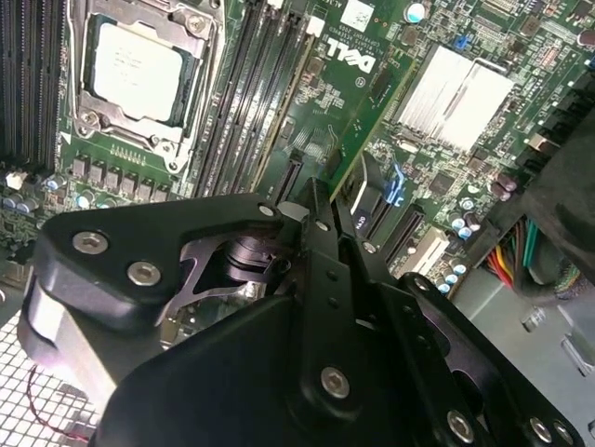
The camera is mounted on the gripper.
The camera sees the point at (375, 377) at a depth of 8 centimeters.
The point at (594, 77) is at a depth of 19 centimeters.
The point at (297, 339) is at a depth of 7 centimeters.
